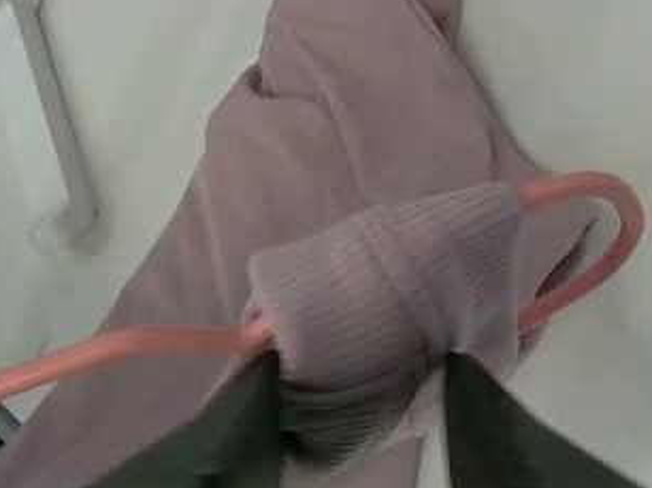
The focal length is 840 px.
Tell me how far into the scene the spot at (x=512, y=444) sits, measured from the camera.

about 99 mm

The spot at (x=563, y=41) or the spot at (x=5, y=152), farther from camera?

the spot at (x=5, y=152)

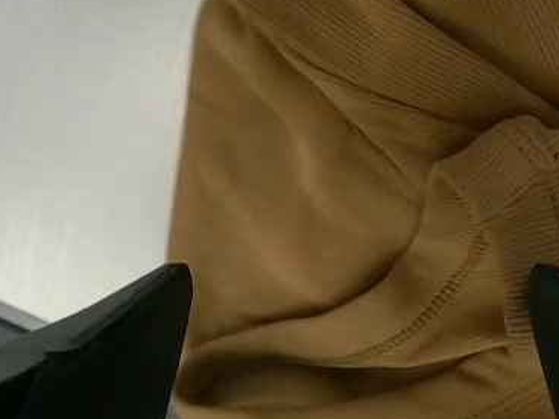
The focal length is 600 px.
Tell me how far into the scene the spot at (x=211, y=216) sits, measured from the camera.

about 216 mm

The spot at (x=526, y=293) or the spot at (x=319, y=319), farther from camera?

the spot at (x=319, y=319)

